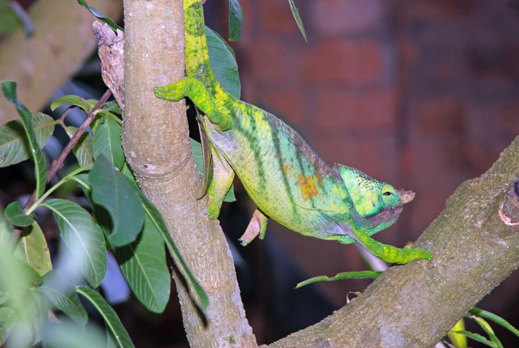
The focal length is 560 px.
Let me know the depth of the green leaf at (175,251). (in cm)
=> About 57.7cm.
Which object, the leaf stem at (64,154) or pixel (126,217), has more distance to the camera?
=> I think the leaf stem at (64,154).
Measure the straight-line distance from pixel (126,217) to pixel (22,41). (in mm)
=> Straight line: 565mm.
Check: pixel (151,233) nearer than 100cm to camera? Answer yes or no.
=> Yes.
